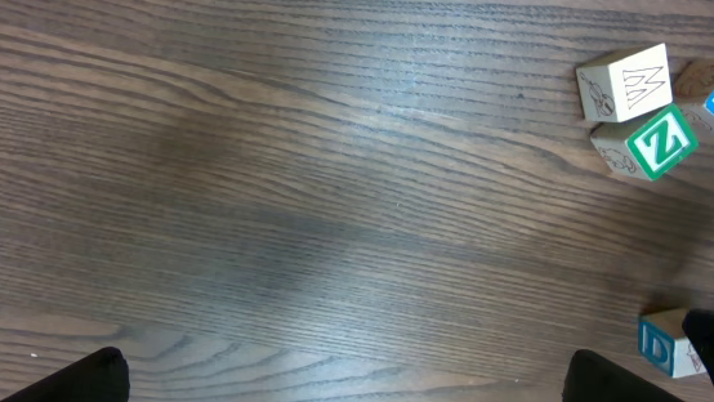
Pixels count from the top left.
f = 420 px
Should the hand be moved left or right to match up with the whitish block at <624, 80>?
Right
Point the gripper at the whitish block at <624, 80>: going by the camera picture, up or down?
Up
